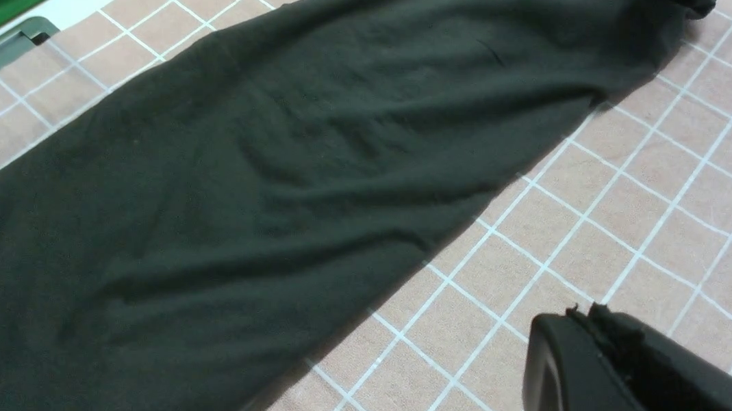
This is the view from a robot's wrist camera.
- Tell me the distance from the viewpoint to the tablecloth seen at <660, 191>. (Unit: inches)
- It's roughly 17.1 inches from the lens.
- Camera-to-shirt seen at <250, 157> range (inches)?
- I'd say 16.4 inches.
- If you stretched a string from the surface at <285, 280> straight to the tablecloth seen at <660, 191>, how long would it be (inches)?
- Best guess: 10.4 inches.
